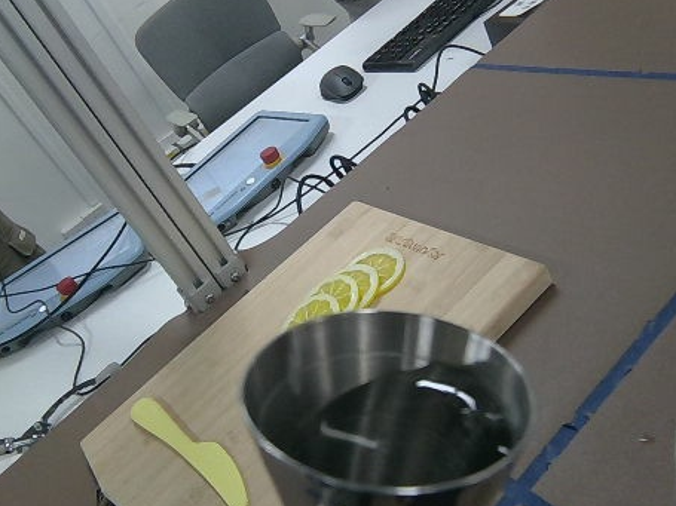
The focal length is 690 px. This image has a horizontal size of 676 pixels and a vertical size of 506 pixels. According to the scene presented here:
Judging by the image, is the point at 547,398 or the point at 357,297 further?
the point at 357,297

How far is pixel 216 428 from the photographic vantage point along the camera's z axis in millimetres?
513

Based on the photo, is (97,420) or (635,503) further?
(97,420)

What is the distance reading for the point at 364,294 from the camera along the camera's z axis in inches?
21.29

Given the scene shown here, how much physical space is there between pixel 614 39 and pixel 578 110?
0.129 m

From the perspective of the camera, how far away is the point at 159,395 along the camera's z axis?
573mm

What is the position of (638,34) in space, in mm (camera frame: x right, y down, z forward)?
(304, -222, 701)

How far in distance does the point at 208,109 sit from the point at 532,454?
6.183ft

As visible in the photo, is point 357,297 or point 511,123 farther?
point 511,123

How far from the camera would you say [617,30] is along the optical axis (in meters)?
0.725

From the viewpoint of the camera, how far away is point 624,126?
0.595 m

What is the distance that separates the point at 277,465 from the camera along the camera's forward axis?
0.183m

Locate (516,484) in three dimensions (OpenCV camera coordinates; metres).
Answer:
(0.099, 0.129, 0.390)

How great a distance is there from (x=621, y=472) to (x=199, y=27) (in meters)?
2.027

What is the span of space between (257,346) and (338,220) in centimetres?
15.7

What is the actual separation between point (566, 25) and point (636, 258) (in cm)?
41.4

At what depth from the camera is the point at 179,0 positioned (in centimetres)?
209.0

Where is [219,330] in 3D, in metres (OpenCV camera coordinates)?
(-0.105, 0.068, 0.610)

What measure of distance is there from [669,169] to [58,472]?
0.553m

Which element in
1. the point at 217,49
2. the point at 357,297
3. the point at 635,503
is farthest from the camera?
the point at 217,49

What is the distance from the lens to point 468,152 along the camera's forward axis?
0.678 meters

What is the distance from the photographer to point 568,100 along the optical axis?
666 millimetres

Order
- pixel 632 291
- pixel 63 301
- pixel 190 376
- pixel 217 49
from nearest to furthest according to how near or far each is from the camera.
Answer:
pixel 632 291 < pixel 190 376 < pixel 63 301 < pixel 217 49
